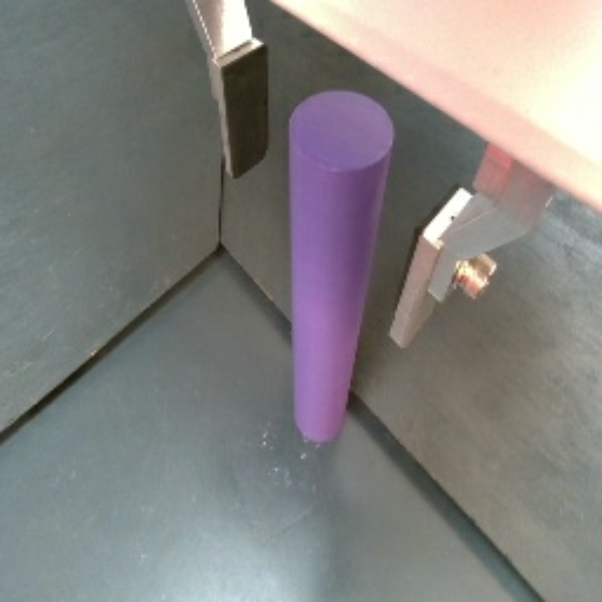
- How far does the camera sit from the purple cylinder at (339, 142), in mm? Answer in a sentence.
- Seen from the camera, the purple cylinder at (339, 142) lies at a depth of 110 mm.
